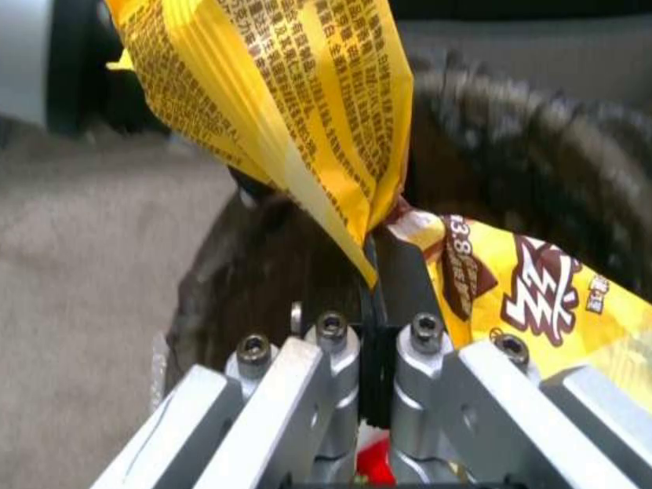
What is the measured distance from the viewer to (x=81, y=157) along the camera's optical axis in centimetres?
69.9

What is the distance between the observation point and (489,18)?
0.752m

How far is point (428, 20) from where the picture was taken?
29.18 inches

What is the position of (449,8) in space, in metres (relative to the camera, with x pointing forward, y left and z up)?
(0.732, -0.239, 0.344)

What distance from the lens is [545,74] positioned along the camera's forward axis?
2.694ft

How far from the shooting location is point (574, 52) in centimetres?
80.7

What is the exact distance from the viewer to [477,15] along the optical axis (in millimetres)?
747

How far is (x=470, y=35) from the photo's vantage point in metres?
0.750

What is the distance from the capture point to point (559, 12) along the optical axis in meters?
0.763

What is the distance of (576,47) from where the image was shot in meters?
0.799

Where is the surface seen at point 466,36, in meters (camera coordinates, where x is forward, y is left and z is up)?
(0.750, -0.279, 0.310)
